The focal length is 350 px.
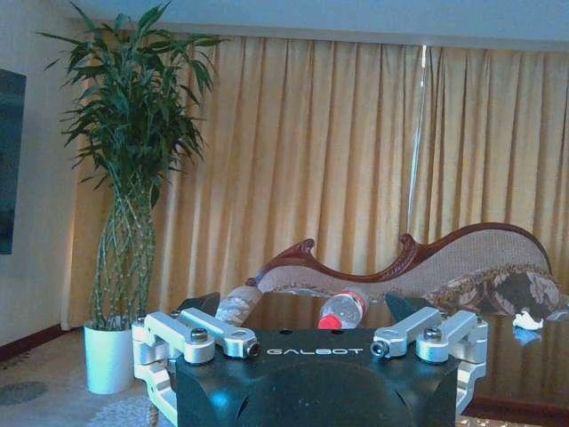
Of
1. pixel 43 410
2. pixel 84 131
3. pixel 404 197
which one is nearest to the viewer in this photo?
pixel 43 410

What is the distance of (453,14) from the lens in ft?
6.77

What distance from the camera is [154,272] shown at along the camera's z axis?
257.7 centimetres

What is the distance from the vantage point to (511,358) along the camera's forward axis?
1.770 ft

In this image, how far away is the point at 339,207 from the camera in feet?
8.35

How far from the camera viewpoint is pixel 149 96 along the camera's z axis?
1.87 meters

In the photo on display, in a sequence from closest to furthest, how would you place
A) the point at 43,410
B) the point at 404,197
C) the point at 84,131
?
the point at 43,410, the point at 84,131, the point at 404,197

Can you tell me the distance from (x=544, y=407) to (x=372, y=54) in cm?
261.1

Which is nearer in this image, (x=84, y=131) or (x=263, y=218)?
(x=84, y=131)

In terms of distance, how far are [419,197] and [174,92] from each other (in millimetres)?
1780

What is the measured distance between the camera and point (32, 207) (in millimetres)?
2260

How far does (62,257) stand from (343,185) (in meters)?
2.13

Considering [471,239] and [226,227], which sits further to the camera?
[226,227]

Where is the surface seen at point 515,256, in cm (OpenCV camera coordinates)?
(124.3, 20.7, 188.5)

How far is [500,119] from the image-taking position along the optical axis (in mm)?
2529

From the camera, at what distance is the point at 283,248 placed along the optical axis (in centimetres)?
254.5

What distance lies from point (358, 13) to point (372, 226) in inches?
54.70

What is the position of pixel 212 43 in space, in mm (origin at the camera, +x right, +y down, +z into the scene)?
(-435, -1029, 2042)

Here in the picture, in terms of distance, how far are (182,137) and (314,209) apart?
1029 millimetres

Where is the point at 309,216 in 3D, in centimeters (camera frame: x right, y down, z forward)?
(17.3, -1.4, 255.9)

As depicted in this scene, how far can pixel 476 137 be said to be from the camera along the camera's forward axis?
253.3 cm

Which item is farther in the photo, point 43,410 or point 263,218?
point 263,218

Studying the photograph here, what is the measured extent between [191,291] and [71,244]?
100.1cm
